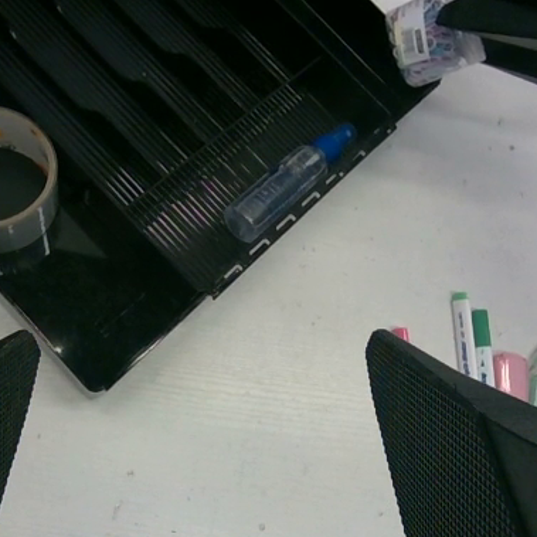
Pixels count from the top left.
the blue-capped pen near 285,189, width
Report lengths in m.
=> I'd estimate 0.029 metres.
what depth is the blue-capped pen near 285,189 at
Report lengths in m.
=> 0.396 metres.
